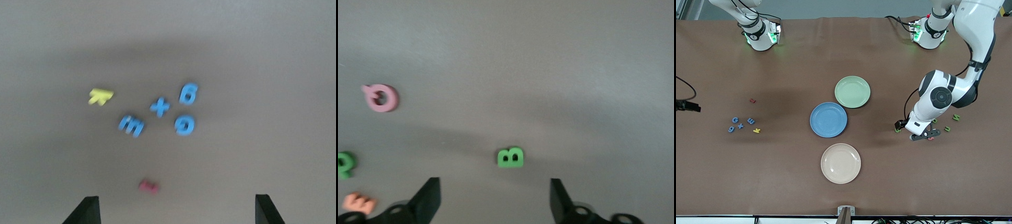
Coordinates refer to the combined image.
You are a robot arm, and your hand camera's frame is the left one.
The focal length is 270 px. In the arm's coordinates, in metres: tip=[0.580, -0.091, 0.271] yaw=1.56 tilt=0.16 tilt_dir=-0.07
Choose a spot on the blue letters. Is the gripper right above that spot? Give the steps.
Blue letters: pixel (160, 107)
Where the gripper would land: (187, 94)
Error right in the image ≈ -0.045 m
Error up in the image ≈ -0.019 m
Image right, in the arm's axes = (cos(yaw), sin(yaw)) = (cos(1.56), sin(1.56)) = (0.011, 1.000)
Image up, in the arm's axes = (-sin(yaw), cos(yaw)) = (-1.000, 0.011)
Move = error right × image right + error up × image up = -0.045 × (0.011, 1.000) + (-0.019) × (-1.000, 0.011) = (0.019, -0.045) m
Target = tip + move = (0.580, -0.091) + (0.019, -0.045) = (0.599, -0.136) m
Distance to move = √(0.019² + (-0.045)²) = 0.049 m
Lined up (within 0.02 m)? 0.049 ≥ 0.02, so no
